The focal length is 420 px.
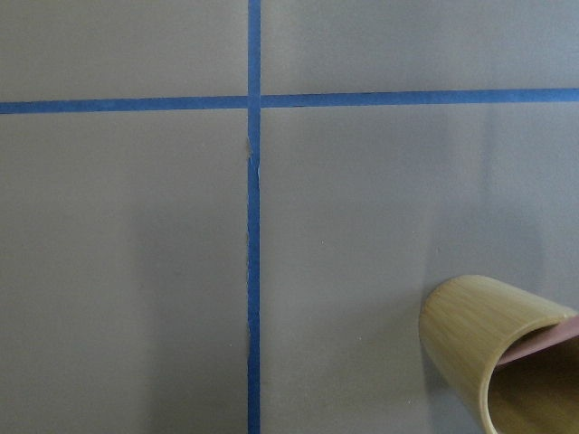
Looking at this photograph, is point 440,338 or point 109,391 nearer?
point 440,338

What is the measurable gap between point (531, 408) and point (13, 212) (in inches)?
16.13

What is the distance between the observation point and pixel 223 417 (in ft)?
1.105

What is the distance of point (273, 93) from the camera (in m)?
0.334

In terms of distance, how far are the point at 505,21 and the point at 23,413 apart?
0.502 meters

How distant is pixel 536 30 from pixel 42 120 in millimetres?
402

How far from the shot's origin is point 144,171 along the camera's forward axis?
0.341 meters

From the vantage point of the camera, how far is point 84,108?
0.343 meters

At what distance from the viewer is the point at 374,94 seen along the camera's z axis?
0.329 m

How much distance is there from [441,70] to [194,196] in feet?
0.716

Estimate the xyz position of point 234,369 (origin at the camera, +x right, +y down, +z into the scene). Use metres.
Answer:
(-0.045, 0.124, 0.336)

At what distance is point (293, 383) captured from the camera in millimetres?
334

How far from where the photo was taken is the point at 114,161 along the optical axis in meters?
0.342

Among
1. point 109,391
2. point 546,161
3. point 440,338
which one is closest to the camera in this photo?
point 440,338

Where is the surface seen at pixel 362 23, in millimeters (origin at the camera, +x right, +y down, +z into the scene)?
(57, -151, 330)

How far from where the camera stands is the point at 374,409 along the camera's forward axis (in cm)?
32.9

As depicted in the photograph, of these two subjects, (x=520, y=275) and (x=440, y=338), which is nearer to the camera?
(x=440, y=338)

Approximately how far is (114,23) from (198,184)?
150 mm

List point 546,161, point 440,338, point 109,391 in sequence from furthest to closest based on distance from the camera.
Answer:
point 109,391 → point 546,161 → point 440,338

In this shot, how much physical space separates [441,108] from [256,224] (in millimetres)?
172

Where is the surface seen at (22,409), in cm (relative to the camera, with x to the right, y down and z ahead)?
(-22.4, 16.2, 34.7)

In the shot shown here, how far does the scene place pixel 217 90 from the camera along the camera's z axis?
337 mm
